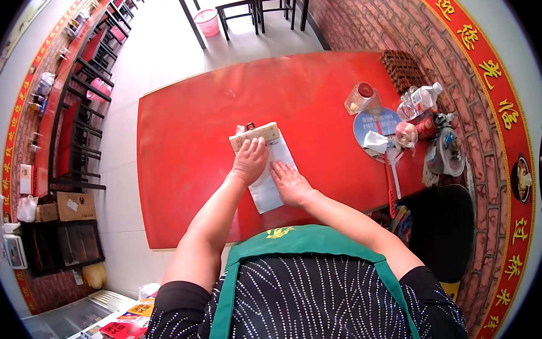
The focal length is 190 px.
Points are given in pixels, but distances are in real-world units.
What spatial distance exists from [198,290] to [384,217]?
0.82m

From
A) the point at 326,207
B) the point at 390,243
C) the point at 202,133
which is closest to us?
the point at 390,243

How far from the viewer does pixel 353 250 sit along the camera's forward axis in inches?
7.98

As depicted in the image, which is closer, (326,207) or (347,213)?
(347,213)

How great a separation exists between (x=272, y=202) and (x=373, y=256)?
35.5 cm

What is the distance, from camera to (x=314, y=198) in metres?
0.43

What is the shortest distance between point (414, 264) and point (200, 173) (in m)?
0.57

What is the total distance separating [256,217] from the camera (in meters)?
0.53

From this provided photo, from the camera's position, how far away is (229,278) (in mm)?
177

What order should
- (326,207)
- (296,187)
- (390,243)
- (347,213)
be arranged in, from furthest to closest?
(296,187) → (326,207) → (347,213) → (390,243)

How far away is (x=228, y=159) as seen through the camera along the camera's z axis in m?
0.56

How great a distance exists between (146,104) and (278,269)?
2.478 feet

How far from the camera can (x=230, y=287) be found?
0.16 metres

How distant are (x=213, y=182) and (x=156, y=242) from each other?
0.30 meters

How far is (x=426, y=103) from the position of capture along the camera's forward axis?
0.44 m

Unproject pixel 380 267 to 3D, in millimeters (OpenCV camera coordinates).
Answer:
(131, 117, 175)

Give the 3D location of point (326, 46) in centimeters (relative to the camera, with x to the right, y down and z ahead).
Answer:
(53.0, -114.7, 144.1)

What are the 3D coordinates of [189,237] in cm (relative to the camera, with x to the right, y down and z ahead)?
(-12.4, 10.5, 25.5)

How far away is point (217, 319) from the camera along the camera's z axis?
128 mm

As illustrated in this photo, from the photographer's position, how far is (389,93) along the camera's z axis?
63.2cm

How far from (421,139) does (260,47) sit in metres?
1.57

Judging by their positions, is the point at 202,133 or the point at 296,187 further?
the point at 202,133

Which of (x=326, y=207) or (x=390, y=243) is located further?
(x=326, y=207)
